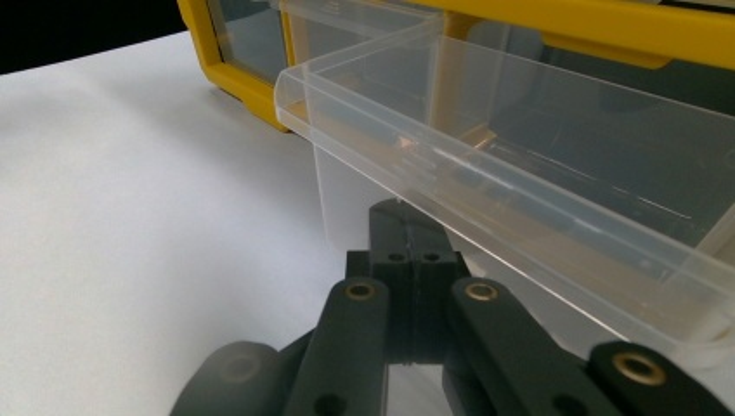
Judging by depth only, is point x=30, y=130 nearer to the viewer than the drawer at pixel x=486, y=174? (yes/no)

no

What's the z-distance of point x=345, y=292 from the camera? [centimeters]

7.3 centimeters

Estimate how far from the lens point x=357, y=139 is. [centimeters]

9.4 centimeters

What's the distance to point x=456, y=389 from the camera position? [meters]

0.068 meters

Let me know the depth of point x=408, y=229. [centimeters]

9.3 centimeters

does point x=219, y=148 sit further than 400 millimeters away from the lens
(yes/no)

no

